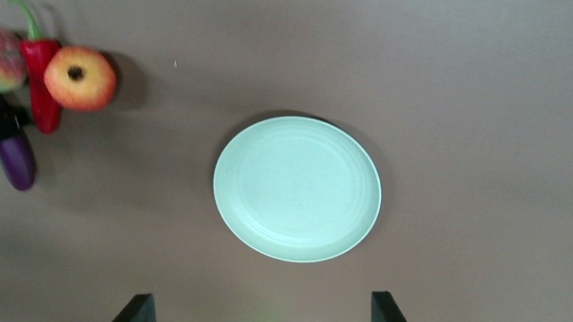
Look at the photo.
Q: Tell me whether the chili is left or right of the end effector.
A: Left
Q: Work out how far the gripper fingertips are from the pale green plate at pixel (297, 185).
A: ~13.4 inches
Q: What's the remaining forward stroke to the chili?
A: ~11.8 inches
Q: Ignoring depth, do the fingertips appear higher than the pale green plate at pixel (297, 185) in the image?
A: No
